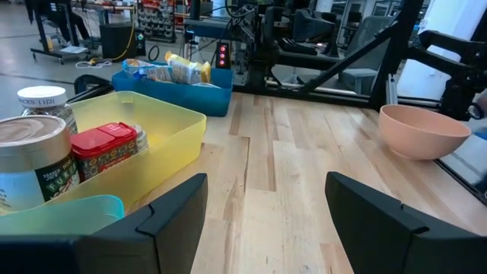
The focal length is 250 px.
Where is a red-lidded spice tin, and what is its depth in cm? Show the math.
Location: (105, 144)
Endpoints: (76, 158), (135, 138)
Apparent span = sqrt((135 - 76)**2 + (158 - 138)**2) = 62 px
Real span ~ 6.1 cm
Depth = focal length * real span / apparent span = 250 * 6.1 / 62 = 24.6 cm
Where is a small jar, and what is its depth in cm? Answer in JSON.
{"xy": [42, 99], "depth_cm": 27.7}
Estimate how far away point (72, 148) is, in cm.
23.4
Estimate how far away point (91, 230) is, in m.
0.202
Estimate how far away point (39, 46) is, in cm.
435.6
